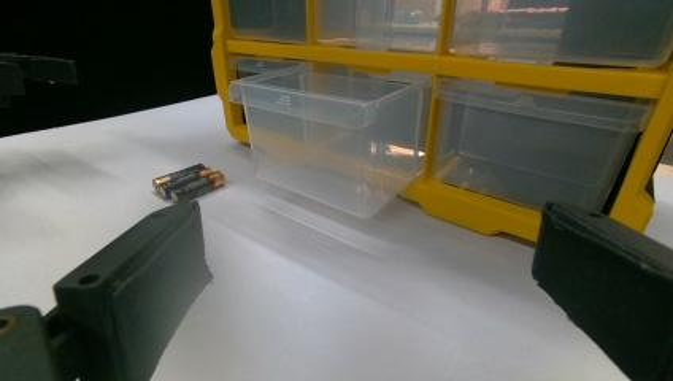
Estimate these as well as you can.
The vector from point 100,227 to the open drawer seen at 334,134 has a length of 20 centimeters.
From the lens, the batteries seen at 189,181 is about 31 centimeters away.
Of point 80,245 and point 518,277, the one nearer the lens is point 518,277.
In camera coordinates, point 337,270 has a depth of 22 centimeters.
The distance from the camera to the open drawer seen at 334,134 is 22 centimeters.
